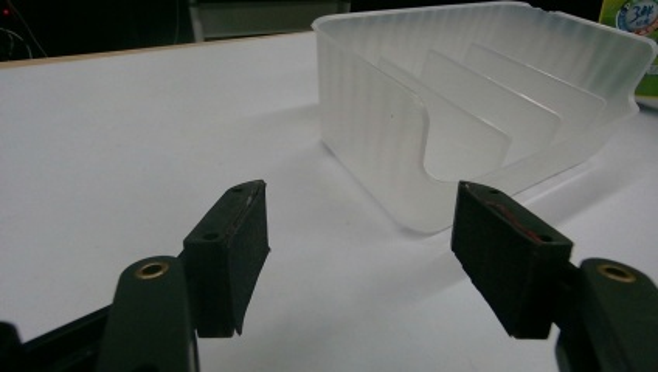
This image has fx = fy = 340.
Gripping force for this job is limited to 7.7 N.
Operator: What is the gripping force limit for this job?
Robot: 7.7 N
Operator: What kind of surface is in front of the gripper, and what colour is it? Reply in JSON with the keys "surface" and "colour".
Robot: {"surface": "tabletop", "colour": "white"}
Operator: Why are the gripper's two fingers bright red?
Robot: The gripper's fingers aren't bright red; they are black or very dark.
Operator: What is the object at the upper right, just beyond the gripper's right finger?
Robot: It is a translucent plastic bin with dividers inside.
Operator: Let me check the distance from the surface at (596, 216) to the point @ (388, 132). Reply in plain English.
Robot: The point @ (388, 132) lies at a distance from the surface at (596, 216) of about 18.1 cm.
